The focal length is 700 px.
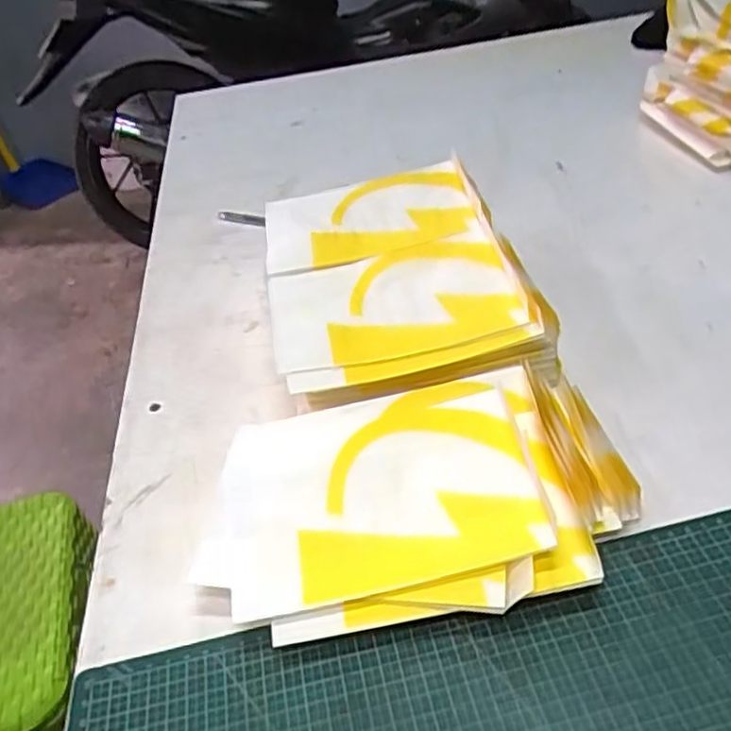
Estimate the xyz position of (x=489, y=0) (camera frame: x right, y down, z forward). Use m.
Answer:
(0.369, -1.086, 2.085)

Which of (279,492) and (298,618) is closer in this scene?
(298,618)

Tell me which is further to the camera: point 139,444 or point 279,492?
point 139,444

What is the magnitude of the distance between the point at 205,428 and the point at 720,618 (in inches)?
14.08

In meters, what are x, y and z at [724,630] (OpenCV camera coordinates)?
(0.182, 0.134, 0.354)

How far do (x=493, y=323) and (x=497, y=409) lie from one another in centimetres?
7.3

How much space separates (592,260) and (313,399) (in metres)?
0.31

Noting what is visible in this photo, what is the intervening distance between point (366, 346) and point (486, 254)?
0.388 ft

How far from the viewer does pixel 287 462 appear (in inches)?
16.83

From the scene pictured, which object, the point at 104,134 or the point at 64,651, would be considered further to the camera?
the point at 104,134

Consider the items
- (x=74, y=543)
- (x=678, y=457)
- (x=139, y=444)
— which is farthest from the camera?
(x=74, y=543)

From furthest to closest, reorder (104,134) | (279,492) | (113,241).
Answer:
(113,241) → (104,134) → (279,492)

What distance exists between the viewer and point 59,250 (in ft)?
8.21

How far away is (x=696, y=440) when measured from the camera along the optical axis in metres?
0.47

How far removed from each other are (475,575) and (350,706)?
0.293ft

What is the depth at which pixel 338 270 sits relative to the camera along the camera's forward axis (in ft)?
1.82

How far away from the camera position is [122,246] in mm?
2381

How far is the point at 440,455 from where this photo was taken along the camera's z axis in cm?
41.3

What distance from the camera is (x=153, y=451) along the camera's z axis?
52.2 centimetres

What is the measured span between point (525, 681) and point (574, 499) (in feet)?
0.34

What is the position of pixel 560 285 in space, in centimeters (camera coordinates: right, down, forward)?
(16.4, -6.7, 59.0)

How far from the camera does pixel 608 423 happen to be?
47.6 cm

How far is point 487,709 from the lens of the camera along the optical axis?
336 millimetres
